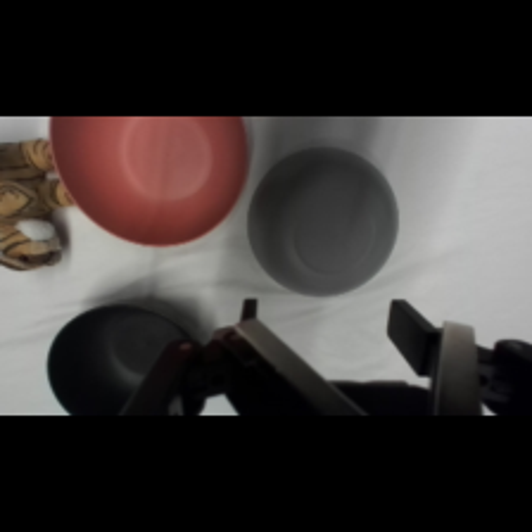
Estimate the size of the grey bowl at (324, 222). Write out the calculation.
Real size ≈ 15.1 cm
Edge pixels: (270, 275), (376, 169)
Apparent size = √((376 - 270)² + (275 - 169)²) = 150 px
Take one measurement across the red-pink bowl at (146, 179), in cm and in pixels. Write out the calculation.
Real size ≈ 16.3 cm
Edge pixels: (65, 181), (243, 181)
Apparent size = 243 - 65 = 178 px
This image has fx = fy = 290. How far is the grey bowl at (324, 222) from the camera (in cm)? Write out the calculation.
Distance = focal length · real size / apparent size = 290 · 15.1 / 150 = 29.2 cm
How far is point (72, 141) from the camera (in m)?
0.267
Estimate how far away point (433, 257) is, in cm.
36.3
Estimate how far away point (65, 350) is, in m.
0.322
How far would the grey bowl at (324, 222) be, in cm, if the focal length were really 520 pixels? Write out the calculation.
Distance = focal length · real size / apparent size = 520 · 15.1 / 150 = 52.3 cm
